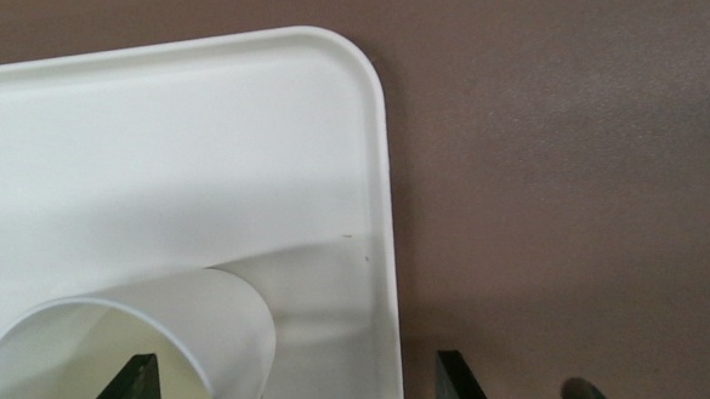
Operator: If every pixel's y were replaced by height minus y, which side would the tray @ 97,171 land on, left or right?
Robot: left
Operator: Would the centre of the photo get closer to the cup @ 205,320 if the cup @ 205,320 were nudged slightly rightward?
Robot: yes
